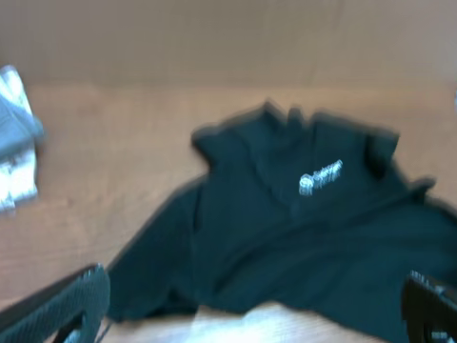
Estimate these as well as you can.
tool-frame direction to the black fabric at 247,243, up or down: down
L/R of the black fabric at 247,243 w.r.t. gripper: left
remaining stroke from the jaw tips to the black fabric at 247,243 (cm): 25.7
